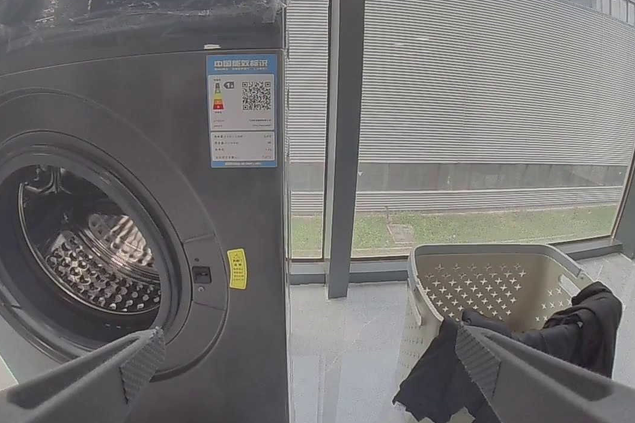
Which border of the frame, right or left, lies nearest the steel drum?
left
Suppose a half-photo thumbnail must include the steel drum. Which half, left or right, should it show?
left
